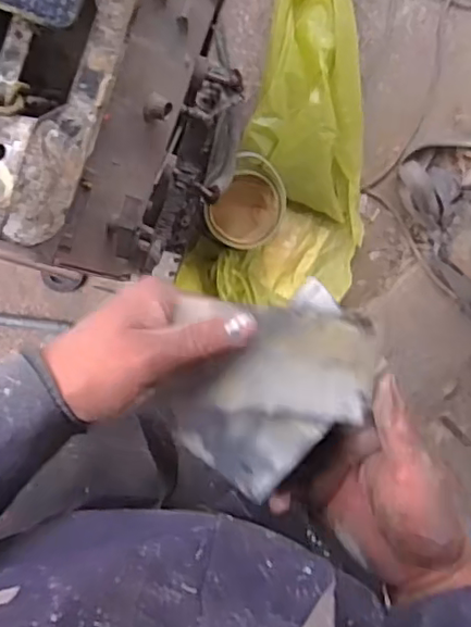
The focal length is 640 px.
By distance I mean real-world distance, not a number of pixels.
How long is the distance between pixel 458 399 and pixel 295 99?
74.6 cm

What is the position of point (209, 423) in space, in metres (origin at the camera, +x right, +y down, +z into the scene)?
(-0.021, 0.071, 0.446)

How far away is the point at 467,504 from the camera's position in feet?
5.11

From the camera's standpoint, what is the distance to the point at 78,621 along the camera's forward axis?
0.777 feet

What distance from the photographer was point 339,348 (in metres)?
0.42

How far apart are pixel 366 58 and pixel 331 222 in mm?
375

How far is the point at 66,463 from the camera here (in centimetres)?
69.0

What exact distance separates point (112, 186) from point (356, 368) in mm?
336

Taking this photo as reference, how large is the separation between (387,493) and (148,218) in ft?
1.45

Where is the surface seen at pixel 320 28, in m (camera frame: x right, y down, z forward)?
(0.166, -0.585, 1.293)

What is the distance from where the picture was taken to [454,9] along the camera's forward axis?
142.6 cm

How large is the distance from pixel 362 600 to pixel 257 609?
122 mm

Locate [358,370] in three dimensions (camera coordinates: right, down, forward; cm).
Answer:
(7.3, 3.2, 43.3)

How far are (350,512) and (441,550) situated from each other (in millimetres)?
66

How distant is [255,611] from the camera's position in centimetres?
30.4

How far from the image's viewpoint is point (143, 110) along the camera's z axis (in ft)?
2.09

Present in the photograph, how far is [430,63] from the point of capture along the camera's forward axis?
143.8cm

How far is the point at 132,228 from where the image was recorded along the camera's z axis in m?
0.65
